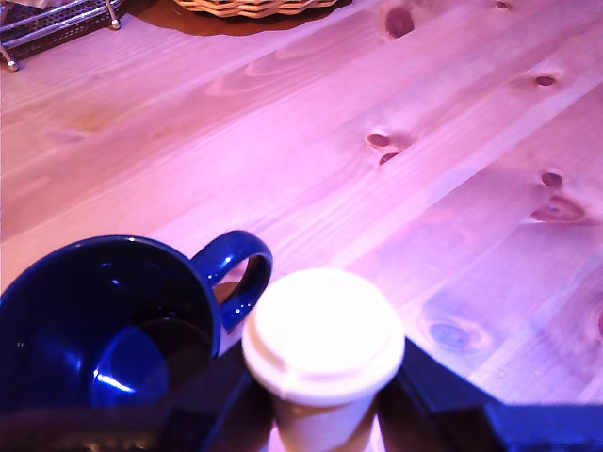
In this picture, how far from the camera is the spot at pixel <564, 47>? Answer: 388 millimeters.
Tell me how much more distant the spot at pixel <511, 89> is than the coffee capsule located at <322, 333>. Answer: 273 millimeters.
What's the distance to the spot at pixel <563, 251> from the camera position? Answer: 287 millimeters.
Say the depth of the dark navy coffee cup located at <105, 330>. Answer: 216 millimeters.
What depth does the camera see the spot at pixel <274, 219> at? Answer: 284 millimeters.
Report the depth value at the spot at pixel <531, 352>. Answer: 253 millimeters.
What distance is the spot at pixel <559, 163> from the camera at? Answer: 323 millimeters.
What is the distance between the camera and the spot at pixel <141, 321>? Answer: 225 millimeters.
